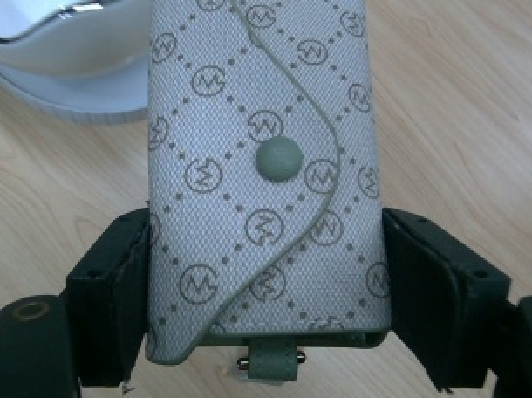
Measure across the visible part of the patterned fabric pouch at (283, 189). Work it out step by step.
Physical size ≈ 5.3 cm
Edges: (150, 189), (377, 189)
Size in pixels = 377 − 150 = 227 px
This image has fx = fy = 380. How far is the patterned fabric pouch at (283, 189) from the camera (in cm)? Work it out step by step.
Depth = focal length × physical size ÷ size in pixels = 380 × 5.3 ÷ 227 = 8.9 cm
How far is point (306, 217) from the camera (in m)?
0.084
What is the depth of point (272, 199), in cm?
8.4
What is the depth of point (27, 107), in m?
0.228
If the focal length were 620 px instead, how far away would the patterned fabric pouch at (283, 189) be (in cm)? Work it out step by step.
Depth = focal length × physical size ÷ size in pixels = 620 × 5.3 ÷ 227 = 14.5 cm
